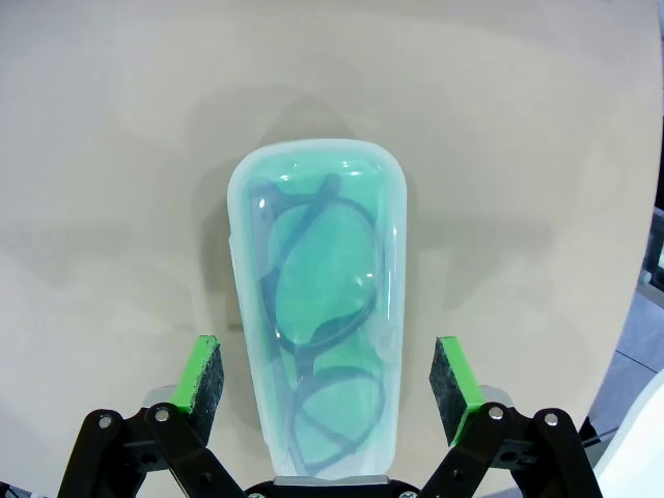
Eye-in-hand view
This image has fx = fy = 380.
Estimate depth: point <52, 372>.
16.1 cm

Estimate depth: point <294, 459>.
16.0 cm

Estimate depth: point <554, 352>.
19.5 cm

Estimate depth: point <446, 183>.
15.4 cm

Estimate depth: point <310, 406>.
15.1 cm

